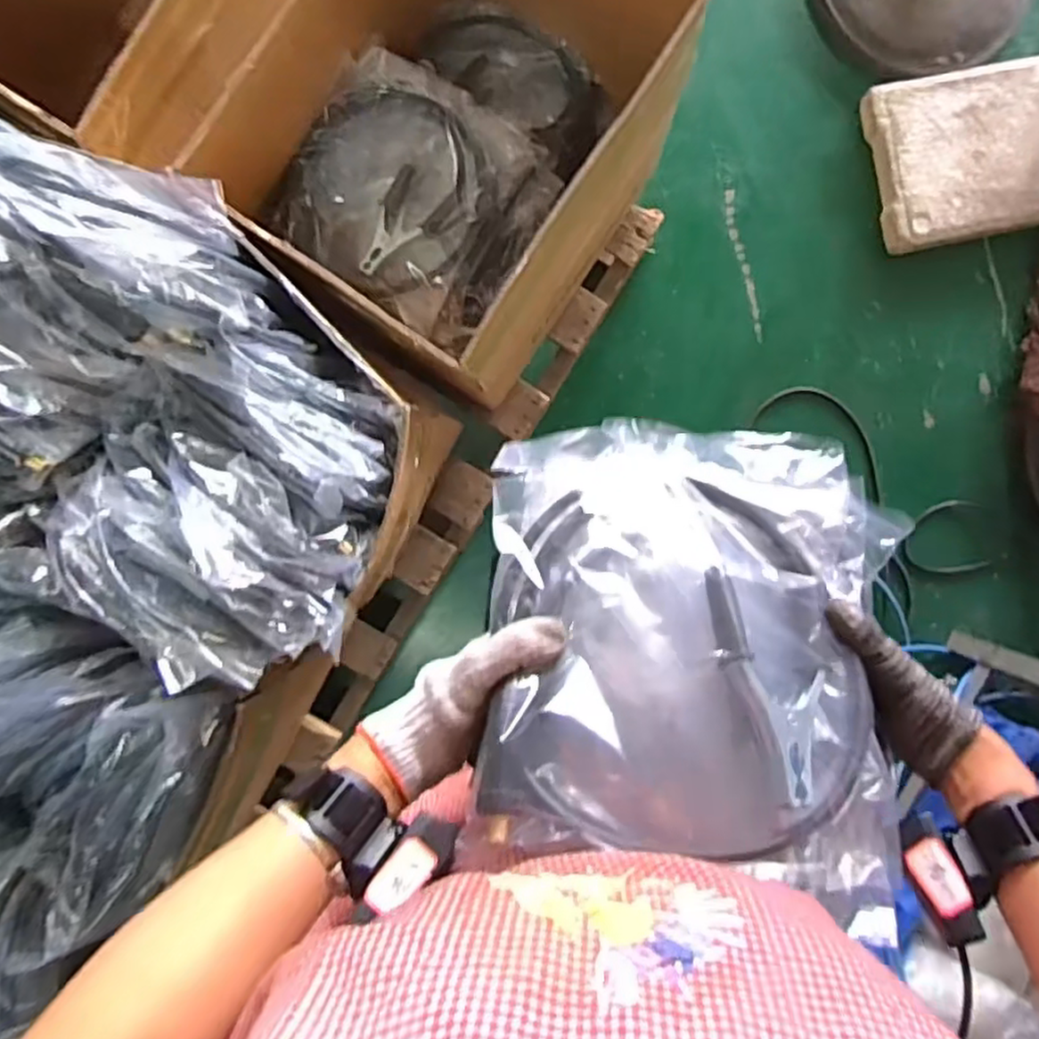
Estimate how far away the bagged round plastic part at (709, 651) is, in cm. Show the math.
Edges: (841, 449), (841, 926)
True size ≈ 31.0 cm
Apparent size = 926 − 449 = 477 px
Focal length ≈ 700 px
Depth = focal length × true size / apparent size = 700 × 31.0 / 477 = 45.5 cm
